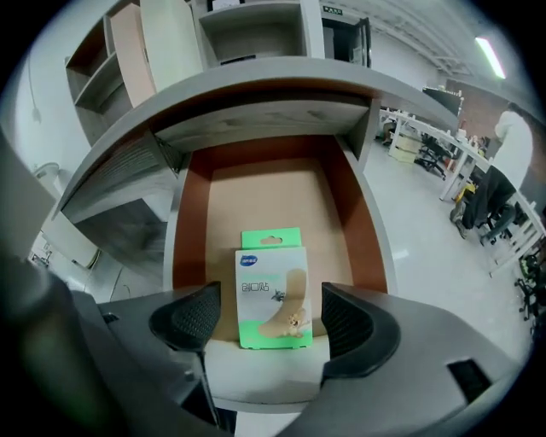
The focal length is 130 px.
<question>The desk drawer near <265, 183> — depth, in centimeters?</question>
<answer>16 cm</answer>
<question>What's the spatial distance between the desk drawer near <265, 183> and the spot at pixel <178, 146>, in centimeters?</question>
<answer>10 cm</answer>
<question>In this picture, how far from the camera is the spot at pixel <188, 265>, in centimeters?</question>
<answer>10 cm</answer>
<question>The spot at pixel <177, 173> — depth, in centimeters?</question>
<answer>11 cm</answer>
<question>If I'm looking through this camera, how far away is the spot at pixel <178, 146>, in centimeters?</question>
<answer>10 cm</answer>
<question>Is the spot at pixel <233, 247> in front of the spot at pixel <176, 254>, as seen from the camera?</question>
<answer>no</answer>
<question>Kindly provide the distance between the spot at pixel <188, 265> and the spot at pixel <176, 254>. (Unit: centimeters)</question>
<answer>2 cm</answer>
